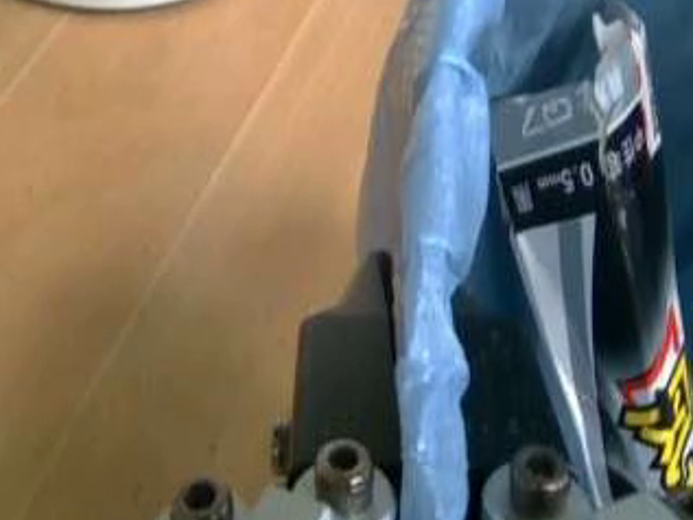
(1) What distance is the black printed wrapper @ 621,313 from the camera at? (in inches)
Solution: 6.4
(2) Which sits in front relative to the camera, the spot at pixel 119,289 or the spot at pixel 558,188?
Solution: spot at pixel 558,188
(3) How far from the camera would you say the spot at pixel 615,206 is? (in inches)
Solution: 6.1
(4) Estimate the camera's range to the spot at pixel 95,234. (in inches)
Solution: 18.0
(5) How far is the spot at pixel 569,197 from me, looking through this camera? (in inches)
Solution: 6.2
(6) Distance between the black printed wrapper @ 621,313 and the spot at pixel 95,234 please
(in inches)
Solution: 14.6
(7) How far is the spot at pixel 71,156 from the spot at pixel 119,289? (in inches)
Solution: 3.2
